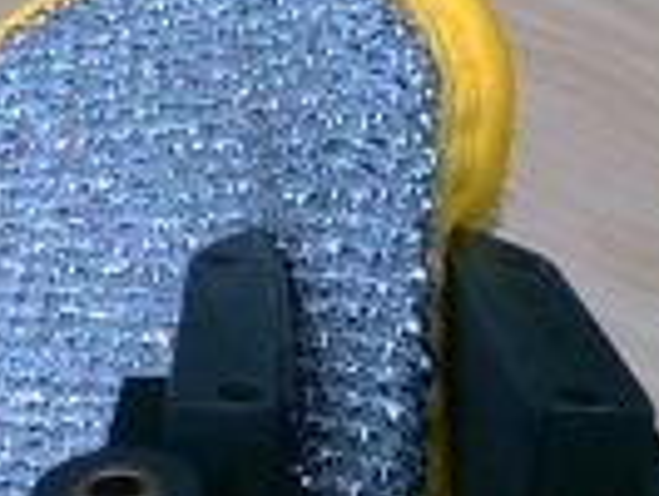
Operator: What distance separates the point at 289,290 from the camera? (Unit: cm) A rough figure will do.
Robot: 9
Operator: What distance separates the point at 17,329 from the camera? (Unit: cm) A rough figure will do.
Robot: 10
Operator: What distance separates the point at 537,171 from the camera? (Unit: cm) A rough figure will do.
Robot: 33
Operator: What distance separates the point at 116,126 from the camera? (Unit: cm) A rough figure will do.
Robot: 11
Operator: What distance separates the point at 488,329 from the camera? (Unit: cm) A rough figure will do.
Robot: 8
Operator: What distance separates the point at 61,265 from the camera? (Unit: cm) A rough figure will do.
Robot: 10
